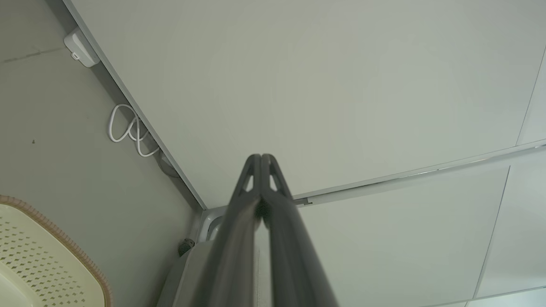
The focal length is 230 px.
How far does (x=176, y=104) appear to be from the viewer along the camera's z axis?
699mm

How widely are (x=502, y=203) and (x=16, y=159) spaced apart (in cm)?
151.5

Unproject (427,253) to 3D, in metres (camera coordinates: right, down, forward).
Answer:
(0.725, 0.469, 1.085)

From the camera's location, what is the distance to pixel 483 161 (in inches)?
31.47

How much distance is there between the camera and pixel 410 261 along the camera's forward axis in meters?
1.127

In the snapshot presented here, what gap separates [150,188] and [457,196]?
1.131 meters

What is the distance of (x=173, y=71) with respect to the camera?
643 millimetres

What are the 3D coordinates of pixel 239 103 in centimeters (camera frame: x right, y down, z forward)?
(-10.0, -15.2, 69.7)

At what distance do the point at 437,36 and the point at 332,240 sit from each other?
2.795 feet

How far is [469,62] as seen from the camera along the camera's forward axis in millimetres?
621

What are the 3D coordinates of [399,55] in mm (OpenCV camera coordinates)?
(344, -266, 616)

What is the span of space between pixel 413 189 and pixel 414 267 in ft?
1.764

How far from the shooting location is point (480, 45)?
59.6 cm

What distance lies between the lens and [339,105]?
0.697 meters

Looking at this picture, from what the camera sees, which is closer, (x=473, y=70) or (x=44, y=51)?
(x=44, y=51)

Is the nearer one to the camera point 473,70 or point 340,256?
point 473,70

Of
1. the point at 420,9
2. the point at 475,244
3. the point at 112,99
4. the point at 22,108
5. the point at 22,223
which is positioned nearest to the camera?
the point at 22,223

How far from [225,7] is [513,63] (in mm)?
809

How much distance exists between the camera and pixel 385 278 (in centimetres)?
121.0

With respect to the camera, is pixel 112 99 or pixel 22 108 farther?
pixel 112 99

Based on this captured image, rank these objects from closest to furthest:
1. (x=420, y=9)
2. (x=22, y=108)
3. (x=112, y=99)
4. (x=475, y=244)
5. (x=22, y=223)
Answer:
1. (x=22, y=223)
2. (x=22, y=108)
3. (x=420, y=9)
4. (x=112, y=99)
5. (x=475, y=244)

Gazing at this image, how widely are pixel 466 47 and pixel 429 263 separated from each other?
1008 millimetres

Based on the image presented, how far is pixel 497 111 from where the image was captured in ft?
2.290
